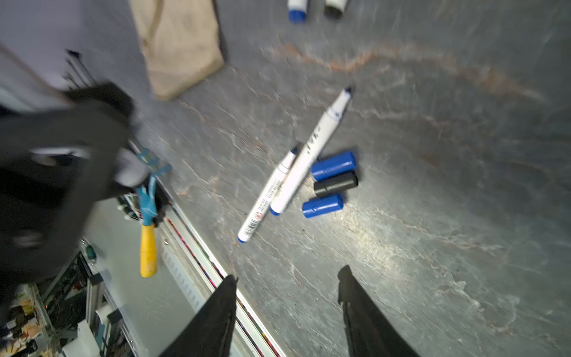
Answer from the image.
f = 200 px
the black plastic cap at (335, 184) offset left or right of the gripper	right: 3.9 centimetres
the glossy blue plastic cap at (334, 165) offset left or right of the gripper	right: 3.7 centimetres
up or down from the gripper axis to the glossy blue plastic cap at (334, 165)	up
